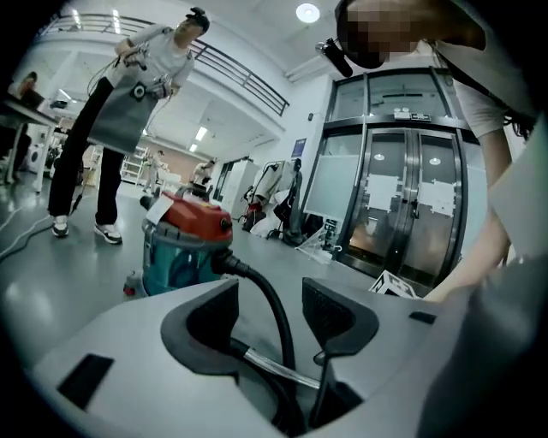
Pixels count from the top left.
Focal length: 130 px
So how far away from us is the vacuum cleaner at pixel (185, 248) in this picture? The camera is 0.3 m from the vacuum cleaner at pixel (185, 248).
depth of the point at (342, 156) I'd say 2.3 m.
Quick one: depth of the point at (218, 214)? Close to 0.4 m.
